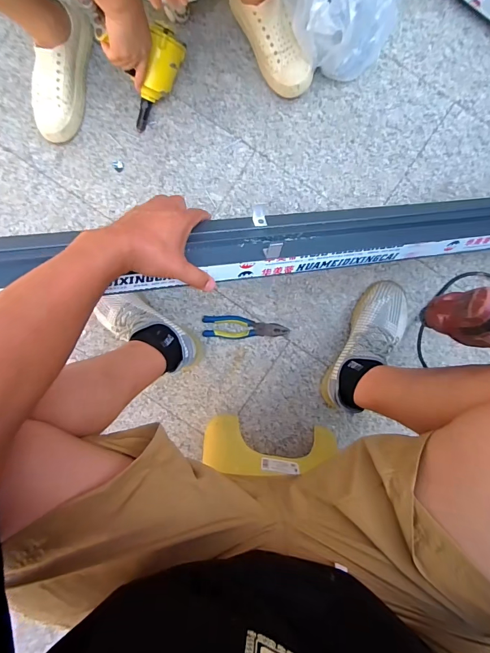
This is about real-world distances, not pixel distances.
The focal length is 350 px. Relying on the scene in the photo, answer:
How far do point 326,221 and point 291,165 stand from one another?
10.42 inches

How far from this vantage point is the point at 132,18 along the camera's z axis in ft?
1.83

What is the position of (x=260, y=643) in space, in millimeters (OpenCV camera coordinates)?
(10, 209, 230)

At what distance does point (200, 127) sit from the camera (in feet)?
2.50

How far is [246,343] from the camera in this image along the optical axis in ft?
2.62

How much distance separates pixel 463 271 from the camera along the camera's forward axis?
2.524 ft

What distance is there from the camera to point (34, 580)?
0.34 metres

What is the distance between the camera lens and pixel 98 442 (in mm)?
443

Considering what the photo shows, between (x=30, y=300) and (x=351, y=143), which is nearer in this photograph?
(x=30, y=300)

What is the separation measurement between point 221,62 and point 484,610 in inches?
38.13

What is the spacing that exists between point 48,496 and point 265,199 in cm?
66.1

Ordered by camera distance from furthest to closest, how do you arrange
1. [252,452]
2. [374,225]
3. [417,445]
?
[252,452] > [374,225] > [417,445]

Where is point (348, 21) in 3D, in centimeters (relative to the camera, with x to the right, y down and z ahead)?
(17.9, -52.8, 61.1)

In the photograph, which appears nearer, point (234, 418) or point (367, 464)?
point (367, 464)

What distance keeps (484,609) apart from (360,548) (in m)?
0.11

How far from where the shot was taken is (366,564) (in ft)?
1.23

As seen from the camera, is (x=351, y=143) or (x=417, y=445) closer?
(x=417, y=445)

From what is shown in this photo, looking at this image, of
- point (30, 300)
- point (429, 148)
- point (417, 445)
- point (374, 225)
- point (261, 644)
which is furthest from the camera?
point (429, 148)

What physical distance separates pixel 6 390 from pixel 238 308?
54.9cm

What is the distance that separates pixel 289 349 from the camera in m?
0.80

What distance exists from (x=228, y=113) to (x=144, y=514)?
77.1 centimetres

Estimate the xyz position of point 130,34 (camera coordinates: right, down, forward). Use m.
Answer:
(-0.190, -0.481, 0.575)

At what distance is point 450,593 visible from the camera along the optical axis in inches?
13.23
